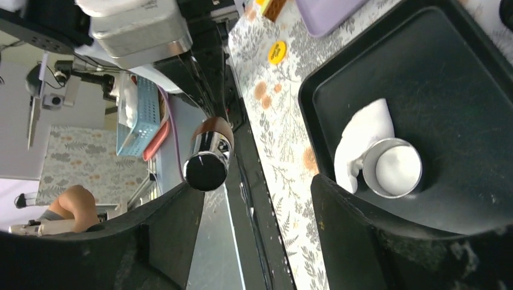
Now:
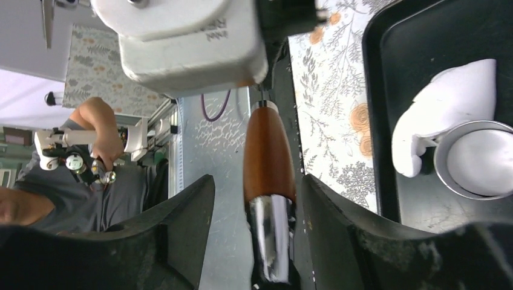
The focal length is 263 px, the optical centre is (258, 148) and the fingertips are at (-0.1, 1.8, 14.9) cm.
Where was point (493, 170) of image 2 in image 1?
[405, 173]
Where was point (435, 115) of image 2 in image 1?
[357, 142]
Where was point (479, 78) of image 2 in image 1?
[378, 111]
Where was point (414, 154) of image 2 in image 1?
[350, 174]
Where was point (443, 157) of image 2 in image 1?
[371, 172]
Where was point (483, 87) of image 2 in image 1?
[382, 117]
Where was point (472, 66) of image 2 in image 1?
[372, 104]
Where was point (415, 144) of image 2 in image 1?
[350, 167]
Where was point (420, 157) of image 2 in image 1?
[355, 177]
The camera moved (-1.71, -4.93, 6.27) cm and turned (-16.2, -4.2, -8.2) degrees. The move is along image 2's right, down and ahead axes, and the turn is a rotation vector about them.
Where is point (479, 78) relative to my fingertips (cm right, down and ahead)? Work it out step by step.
Same point in image 1: (378, 111)
Lens distortion: small
Corrected for the turn = (378, 111) rotated by (16.2, 4.2, 8.2) degrees = (423, 49)
Disparity in x = 423 − 479 = -56 px
Pixels from centre = 423 − 258 = 165 px
Depth = (focal length × move right − pixels from centre × move ahead) ÷ disparity = (263 × (-1.71) − 165 × 6.27) ÷ (-56) = (-449.73 − 1034.55) ÷ (-56) = -1484.28 ÷ (-56) = 26.5 cm
Right of the camera ≈ 22.6 cm
Down from the camera ≈ -7.1 cm
Offset = (right, down, depth) − fingertips = (22.6, -7.1, 26.5) − (-0.1, 1.8, 14.9) = (22.7, -8.9, 11.6) cm
Between the fingers? no
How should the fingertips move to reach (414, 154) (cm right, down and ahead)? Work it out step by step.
Same point in image 1: (350, 174)
Lens distortion: small
Corrected for the turn = (350, 174) rotated by (16.2, 4.2, 8.2) degrees = (373, 114)
Disparity in x = 373 − 414 = -41 px
Pixels from centre = 373 − 258 = 115 px
Depth = (focal length × move right − pixels from centre × move ahead) ÷ disparity = (263 × (-1.71) − 115 × 6.27) ÷ (-41) = (-449.73 − 721.05) ÷ (-41) = -1170.78 ÷ (-41) = 28.6 cm
Right of the camera = (x − centre x) × depth ÷ focal length = (414 − 258) × 28.6 ÷ 263 = 17.0 cm
Down from the camera = (y − centre y) × depth ÷ focal length = (154 − 148) × 28.6 ÷ 263 = 0.7 cm
Offset = (right, down, depth) − fingertips = (17.0, 0.7, 28.6) − (-0.1, 1.8, 14.9) = (17.1, -1.1, 13.7) cm
Between the fingers? no
